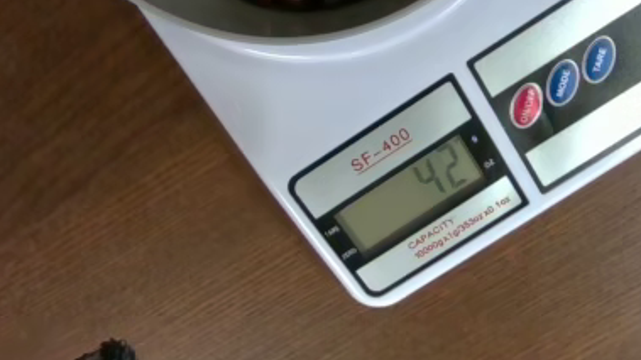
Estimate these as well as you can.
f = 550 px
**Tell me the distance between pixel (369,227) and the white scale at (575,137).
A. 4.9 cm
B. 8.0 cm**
B

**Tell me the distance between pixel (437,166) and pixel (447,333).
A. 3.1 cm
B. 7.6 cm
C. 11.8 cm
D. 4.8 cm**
B

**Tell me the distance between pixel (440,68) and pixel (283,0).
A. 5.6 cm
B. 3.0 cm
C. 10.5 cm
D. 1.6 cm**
A

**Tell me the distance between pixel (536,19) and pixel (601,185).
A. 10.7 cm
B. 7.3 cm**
B

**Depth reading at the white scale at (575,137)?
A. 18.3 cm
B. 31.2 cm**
A

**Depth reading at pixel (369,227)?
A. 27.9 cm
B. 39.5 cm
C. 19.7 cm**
C

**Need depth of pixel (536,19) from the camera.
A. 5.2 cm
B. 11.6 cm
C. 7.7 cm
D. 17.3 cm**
D

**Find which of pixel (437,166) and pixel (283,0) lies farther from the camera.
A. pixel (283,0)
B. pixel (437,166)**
B

